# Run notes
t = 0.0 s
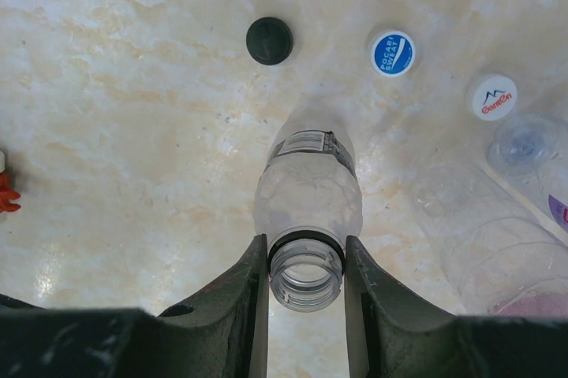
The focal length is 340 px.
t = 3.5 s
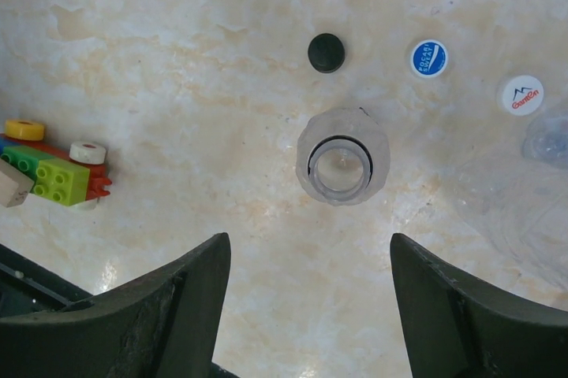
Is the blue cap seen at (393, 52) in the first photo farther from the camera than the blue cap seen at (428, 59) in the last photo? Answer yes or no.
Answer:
No.
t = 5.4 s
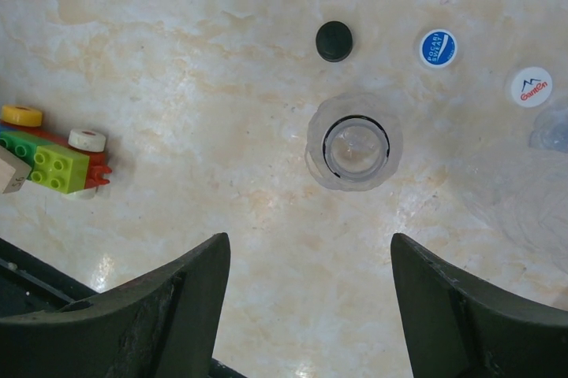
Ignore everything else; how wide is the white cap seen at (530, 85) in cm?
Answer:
Roughly 3.2cm.
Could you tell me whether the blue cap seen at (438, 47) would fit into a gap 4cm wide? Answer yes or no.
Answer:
Yes.
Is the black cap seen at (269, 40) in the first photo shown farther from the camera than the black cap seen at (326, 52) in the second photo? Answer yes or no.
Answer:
No.
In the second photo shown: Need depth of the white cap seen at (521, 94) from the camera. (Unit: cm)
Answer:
Roughly 26.5cm.
